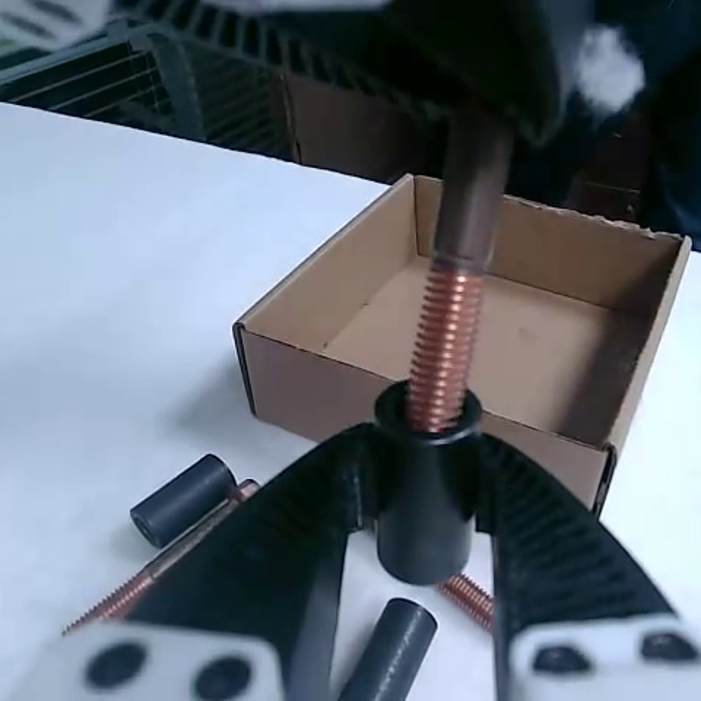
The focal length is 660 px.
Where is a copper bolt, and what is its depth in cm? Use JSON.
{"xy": [449, 343], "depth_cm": 11.7}
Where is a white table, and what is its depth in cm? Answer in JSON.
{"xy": [98, 249], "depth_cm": 39.6}
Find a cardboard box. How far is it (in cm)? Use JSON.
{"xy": [317, 395], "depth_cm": 27.2}
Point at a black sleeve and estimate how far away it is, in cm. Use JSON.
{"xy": [425, 514], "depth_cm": 12.8}
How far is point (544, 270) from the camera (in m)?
0.372
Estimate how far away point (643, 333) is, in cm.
35.4
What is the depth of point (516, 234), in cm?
36.8
